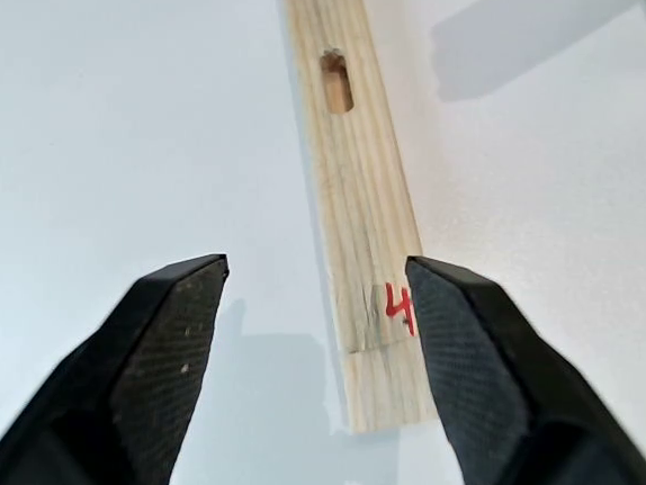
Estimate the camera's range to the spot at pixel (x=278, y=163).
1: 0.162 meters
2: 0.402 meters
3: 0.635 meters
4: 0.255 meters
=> 1
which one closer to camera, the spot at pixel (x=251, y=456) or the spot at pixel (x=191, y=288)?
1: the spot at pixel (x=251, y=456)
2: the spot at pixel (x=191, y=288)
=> 2
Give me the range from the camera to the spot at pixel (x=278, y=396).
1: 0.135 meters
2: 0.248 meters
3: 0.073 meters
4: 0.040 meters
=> 1
